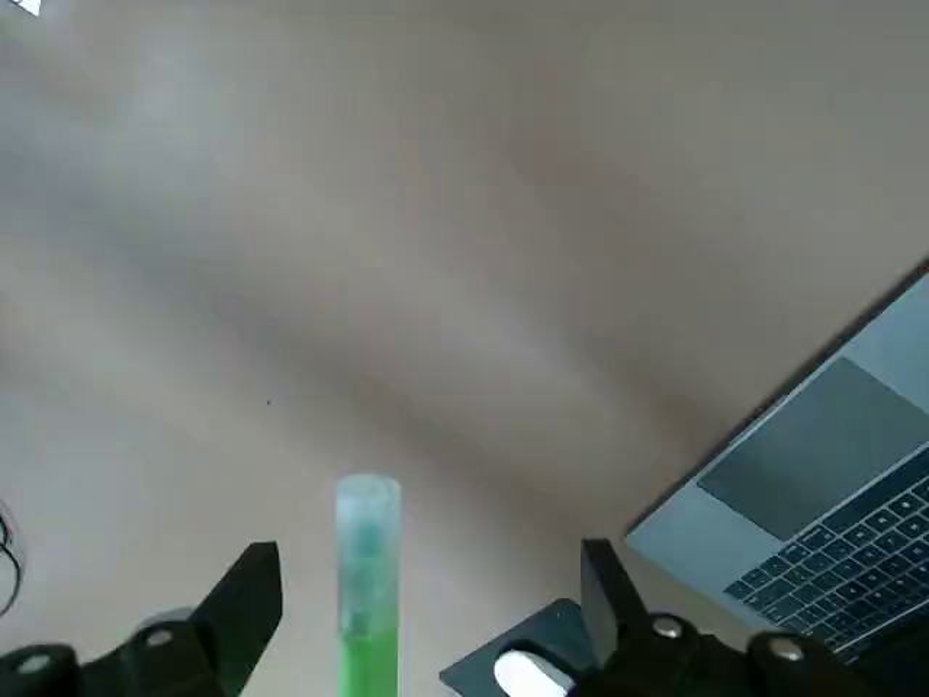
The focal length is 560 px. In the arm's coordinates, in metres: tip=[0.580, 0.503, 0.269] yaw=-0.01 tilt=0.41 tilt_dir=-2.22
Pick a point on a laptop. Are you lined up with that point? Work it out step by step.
Laptop: pixel (799, 526)
Spot straight below the gripper: (550, 269)
Error right in the image: about 0.196 m
Error up in the image: about -0.188 m
Image right, in the arm's axes = (cos(yaw), sin(yaw)) = (cos(-0.01), sin(-0.01)) = (1.000, -0.010)
Image up, in the arm's axes = (-sin(yaw), cos(yaw)) = (0.010, 1.000)
Move = error right * image right + error up * image up = 0.196 * (1.000, -0.010) + (-0.188) * (0.010, 1.000) = (0.194, -0.190) m
Target = tip + move = (0.580, 0.503) + (0.194, -0.190) = (0.774, 0.313) m
Length of the move = sqrt(0.194^2 + (-0.190)^2) = 0.272 m
Lined up (within 0.02 m)? 0.272 >= 0.02, so no
